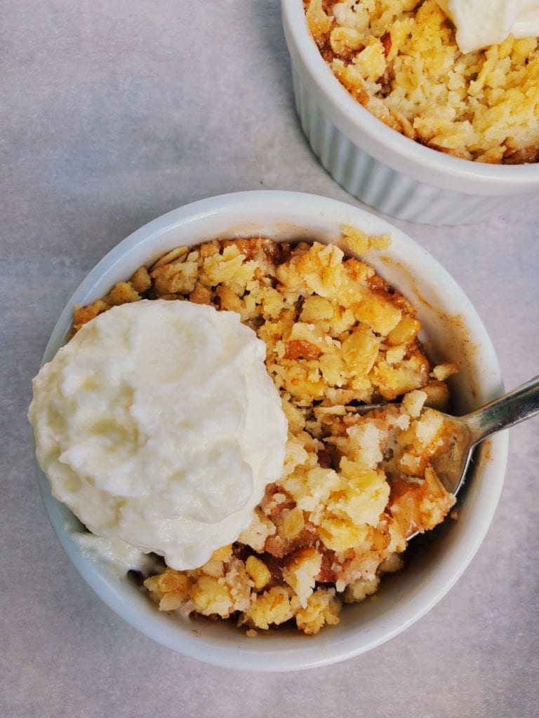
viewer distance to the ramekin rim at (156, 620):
20 centimeters
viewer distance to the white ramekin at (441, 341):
22 centimeters
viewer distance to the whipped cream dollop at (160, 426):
18 centimeters
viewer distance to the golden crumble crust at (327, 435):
21 centimeters
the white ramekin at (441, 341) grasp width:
10 centimeters
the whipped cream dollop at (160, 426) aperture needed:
5 centimeters
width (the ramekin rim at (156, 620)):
9 centimeters
